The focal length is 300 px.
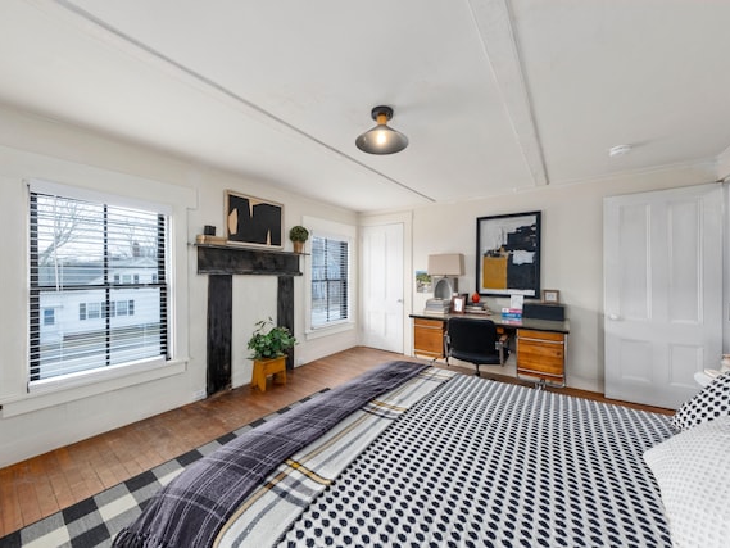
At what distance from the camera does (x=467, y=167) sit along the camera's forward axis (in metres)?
3.05

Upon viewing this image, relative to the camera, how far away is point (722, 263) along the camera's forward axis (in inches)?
108

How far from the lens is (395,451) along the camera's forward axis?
1230mm

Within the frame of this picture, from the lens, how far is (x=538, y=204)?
12.1 ft

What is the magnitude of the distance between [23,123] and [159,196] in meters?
0.89

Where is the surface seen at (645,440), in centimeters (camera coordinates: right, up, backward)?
(122, -73, -129)

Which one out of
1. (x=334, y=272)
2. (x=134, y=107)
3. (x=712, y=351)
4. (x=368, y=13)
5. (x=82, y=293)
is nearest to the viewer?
(x=368, y=13)

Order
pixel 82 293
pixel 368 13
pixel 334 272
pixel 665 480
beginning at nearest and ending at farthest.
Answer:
pixel 665 480 < pixel 368 13 < pixel 82 293 < pixel 334 272

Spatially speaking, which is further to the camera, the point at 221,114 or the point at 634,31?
the point at 221,114

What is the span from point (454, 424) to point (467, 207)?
338 centimetres

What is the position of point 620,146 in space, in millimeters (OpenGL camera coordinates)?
(2184, 1088, -2530)

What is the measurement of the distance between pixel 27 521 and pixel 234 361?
5.96 feet

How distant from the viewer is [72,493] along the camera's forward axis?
69.7 inches

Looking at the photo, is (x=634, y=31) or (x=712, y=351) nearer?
(x=634, y=31)

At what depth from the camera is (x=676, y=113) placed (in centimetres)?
202

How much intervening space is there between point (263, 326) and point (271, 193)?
167 centimetres

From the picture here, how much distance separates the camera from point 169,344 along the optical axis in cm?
283

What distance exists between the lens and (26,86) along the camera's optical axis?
1765 millimetres

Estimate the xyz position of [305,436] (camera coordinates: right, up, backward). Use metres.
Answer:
(-0.26, -0.71, -1.29)

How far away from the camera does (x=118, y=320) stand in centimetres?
253

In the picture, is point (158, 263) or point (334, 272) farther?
point (334, 272)

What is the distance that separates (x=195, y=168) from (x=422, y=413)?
3.05 m

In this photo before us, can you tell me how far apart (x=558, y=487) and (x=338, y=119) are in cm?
230
